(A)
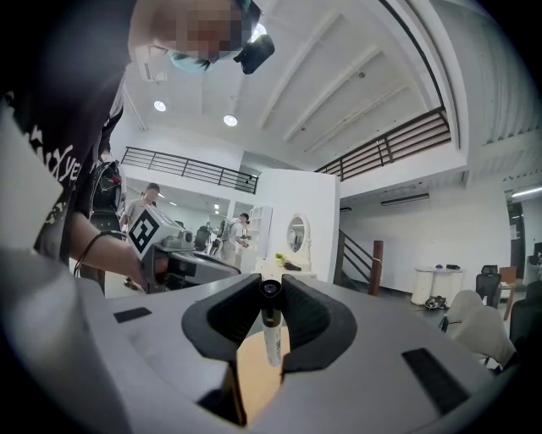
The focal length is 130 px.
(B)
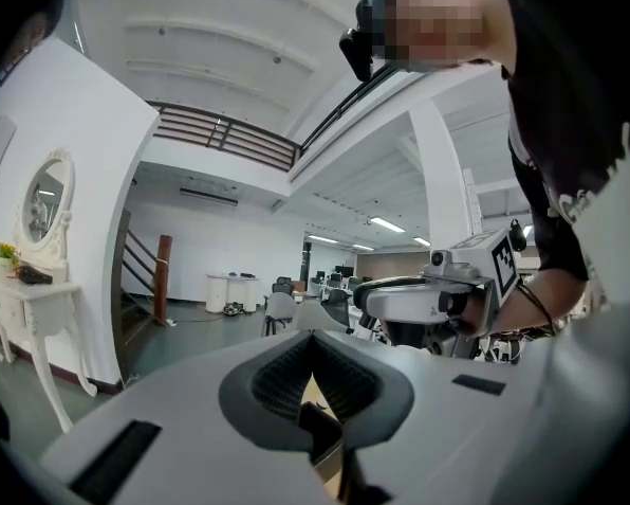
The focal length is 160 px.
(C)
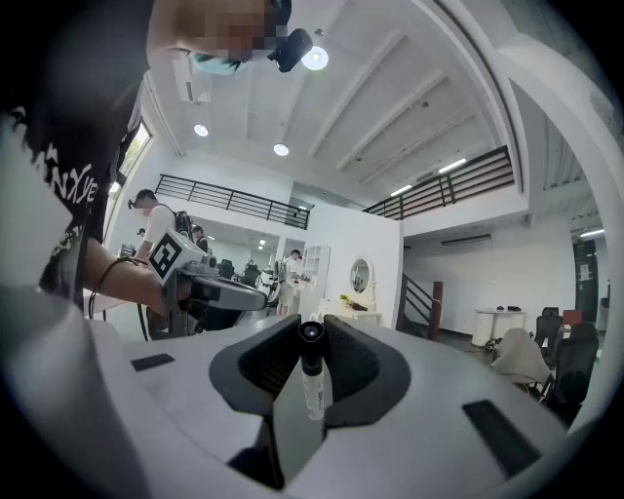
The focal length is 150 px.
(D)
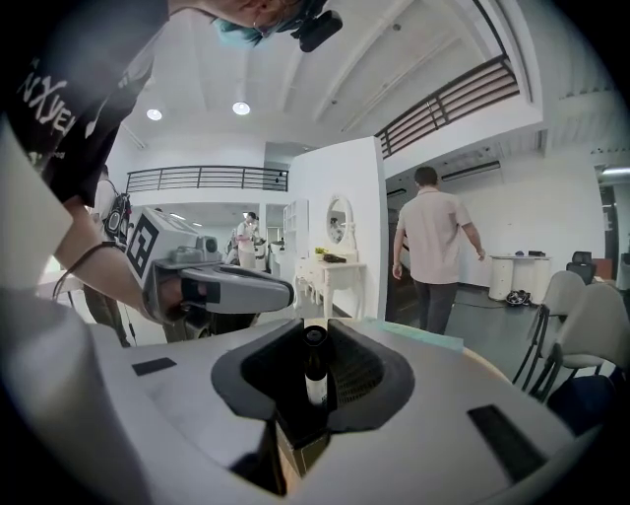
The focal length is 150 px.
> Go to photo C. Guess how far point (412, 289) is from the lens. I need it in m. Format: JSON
{"result_m": 3.52}
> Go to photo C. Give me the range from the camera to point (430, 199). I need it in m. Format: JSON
{"result_m": 2.83}
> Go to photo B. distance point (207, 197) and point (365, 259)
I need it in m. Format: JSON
{"result_m": 6.18}
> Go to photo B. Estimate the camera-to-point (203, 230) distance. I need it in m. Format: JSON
{"result_m": 3.00}
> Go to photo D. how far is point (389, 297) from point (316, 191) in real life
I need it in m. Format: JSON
{"result_m": 2.10}
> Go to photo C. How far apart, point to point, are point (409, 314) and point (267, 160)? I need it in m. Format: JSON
{"result_m": 7.67}
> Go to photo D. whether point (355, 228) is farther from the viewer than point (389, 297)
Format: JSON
{"result": true}
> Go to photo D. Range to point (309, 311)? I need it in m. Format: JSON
{"result_m": 2.13}
